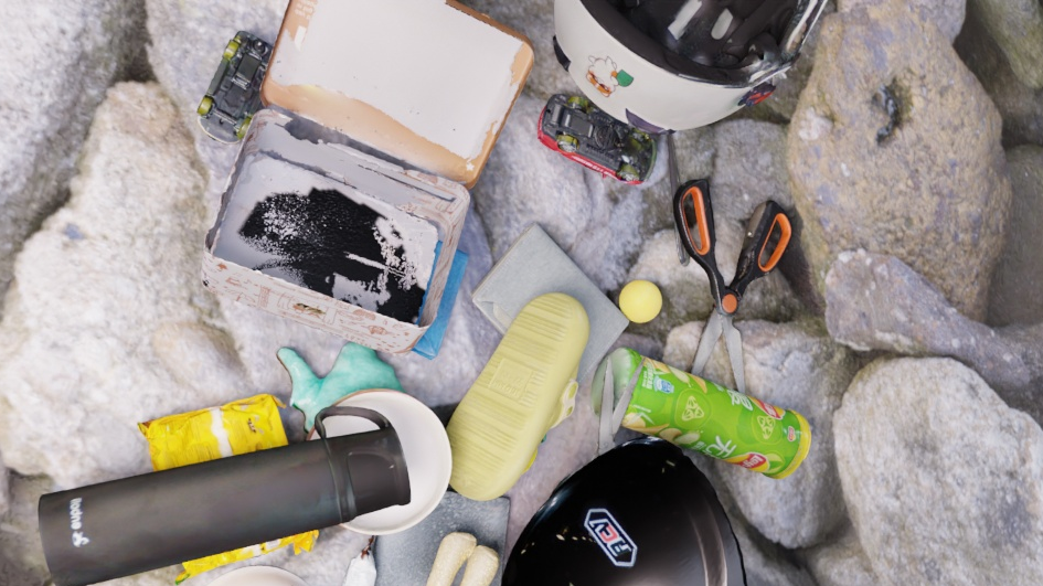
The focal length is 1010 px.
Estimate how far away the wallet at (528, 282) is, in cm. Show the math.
Edges: (496, 262), (605, 355)
Real span parallel to the image plane ≈ 13.0 cm
Apparent span = sqrt((605 - 496)^2 + (355 - 262)^2) = 143 px
Depth = focal length * real span / apparent span = 1010 * 13.0 / 143 = 91.8 cm
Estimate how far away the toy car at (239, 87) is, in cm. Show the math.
Edges: (261, 39), (214, 140)
Real span parallel to the image plane ≈ 8.8 cm
Apparent span = sqrt((261 - 214)^2 + (140 - 39)^2) = 111 px
Depth = focal length * real span / apparent span = 1010 * 8.8 / 111 = 80.1 cm
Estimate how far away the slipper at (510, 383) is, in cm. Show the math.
Edges: (581, 305), (459, 494)
Real span parallel to the image plane ≈ 19.2 cm
Apparent span = sqrt((581 - 459)^2 + (494 - 305)^2) = 225 px
Depth = focal length * real span / apparent span = 1010 * 19.2 / 225 = 86.2 cm
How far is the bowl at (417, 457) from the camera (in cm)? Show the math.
Edges: (386, 389), (386, 534)
Real span parallel to the image plane ≈ 11.5 cm
Apparent span = 534 - 389 = 145 px
Depth = focal length * real span / apparent span = 1010 * 11.5 / 145 = 80.1 cm
